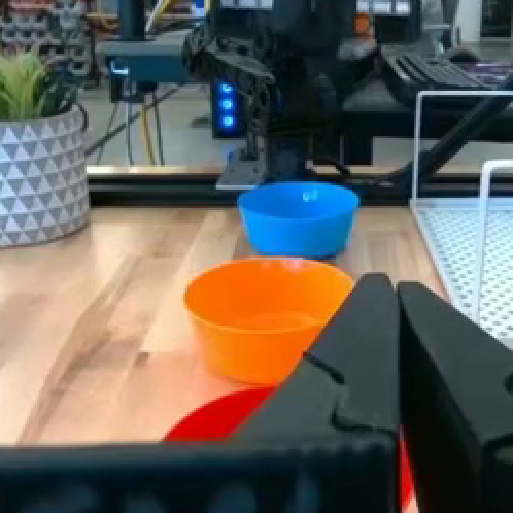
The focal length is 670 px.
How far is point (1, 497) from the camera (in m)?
0.04
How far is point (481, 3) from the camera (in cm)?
412.0
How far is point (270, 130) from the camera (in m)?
0.75
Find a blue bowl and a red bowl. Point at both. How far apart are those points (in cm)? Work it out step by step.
Blue bowl: pixel (283, 237), depth ≈ 60.1 cm
Red bowl: pixel (215, 421), depth ≈ 33.2 cm
Gap across the image ≈ 7.3 cm
Depth gap = 60.1 − 33.2 = 26.9 cm
Straight-line distance = √(gap across the image² + depth gap²) = √(7.3² + 26.9²) = 27.9 cm
